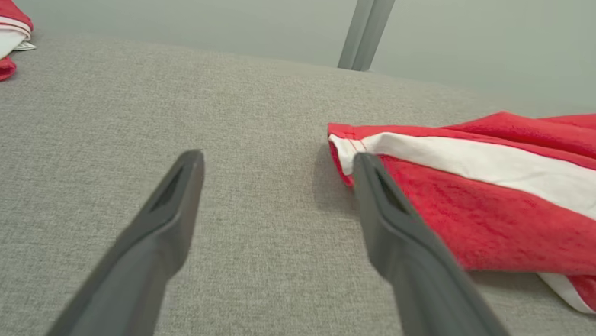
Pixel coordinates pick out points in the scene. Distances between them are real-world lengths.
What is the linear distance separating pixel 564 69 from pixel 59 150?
97.1cm

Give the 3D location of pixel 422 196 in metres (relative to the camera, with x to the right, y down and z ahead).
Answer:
(0.070, 0.015, 0.218)

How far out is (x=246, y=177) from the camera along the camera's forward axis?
25.0 cm

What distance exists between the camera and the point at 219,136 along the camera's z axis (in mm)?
278

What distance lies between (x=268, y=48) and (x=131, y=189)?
55.6 centimetres

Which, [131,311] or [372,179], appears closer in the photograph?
[131,311]

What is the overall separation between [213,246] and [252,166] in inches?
2.85

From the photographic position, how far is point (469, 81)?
0.829 m

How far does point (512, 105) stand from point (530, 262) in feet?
1.063

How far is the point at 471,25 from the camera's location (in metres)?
0.747

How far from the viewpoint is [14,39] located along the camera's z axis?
0.315 meters

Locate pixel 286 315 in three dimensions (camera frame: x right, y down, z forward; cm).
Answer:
(-0.5, 7.2, 18.9)

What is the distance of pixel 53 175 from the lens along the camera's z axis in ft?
0.702

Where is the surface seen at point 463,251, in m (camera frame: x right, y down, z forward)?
(0.089, 0.045, 0.212)

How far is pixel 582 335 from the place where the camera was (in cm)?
22.4

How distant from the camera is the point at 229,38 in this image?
2.272 feet

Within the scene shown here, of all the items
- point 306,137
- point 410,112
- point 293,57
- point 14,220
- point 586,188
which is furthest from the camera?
point 293,57

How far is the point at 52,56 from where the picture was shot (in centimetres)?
32.2

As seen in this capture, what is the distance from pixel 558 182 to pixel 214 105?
242 mm

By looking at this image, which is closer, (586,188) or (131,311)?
(131,311)

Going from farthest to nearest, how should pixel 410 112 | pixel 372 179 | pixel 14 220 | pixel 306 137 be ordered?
pixel 410 112 → pixel 306 137 → pixel 14 220 → pixel 372 179

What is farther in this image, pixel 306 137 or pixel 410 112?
pixel 410 112

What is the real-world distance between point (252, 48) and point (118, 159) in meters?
0.528
